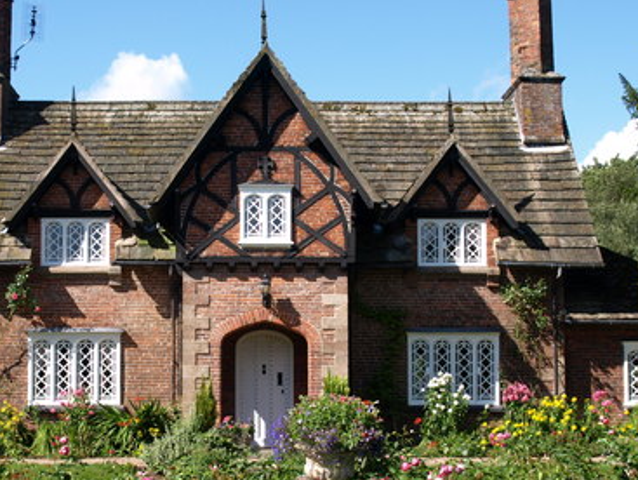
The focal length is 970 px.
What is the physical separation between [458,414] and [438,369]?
1263 millimetres

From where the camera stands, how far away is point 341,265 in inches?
792

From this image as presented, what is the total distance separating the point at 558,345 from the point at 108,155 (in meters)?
11.3

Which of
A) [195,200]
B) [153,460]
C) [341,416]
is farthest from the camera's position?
[195,200]

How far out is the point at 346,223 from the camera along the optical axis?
794 inches

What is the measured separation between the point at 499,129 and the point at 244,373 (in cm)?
912

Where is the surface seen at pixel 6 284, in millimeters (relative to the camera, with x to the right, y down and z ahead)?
(-6890, 970, 20933)

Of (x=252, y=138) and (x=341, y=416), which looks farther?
(x=252, y=138)

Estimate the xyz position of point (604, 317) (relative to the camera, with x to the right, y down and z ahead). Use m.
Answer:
(6.28, 1.72, 21.69)

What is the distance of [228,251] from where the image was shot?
2002cm

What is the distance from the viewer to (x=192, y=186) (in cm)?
2014

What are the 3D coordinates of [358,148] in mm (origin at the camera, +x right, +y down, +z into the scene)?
(957, -2202, 23655)

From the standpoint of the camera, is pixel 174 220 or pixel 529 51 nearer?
pixel 174 220

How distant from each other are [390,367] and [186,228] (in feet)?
17.6

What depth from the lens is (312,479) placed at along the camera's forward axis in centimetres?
1210

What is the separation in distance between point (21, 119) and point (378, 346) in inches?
418

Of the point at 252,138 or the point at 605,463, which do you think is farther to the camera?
the point at 252,138

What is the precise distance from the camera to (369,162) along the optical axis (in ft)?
76.3

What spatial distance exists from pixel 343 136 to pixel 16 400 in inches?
393

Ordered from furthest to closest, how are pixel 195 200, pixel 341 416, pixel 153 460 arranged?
1. pixel 195 200
2. pixel 153 460
3. pixel 341 416

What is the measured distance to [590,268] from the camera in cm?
2305

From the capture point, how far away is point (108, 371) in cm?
2080

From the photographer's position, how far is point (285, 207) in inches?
797
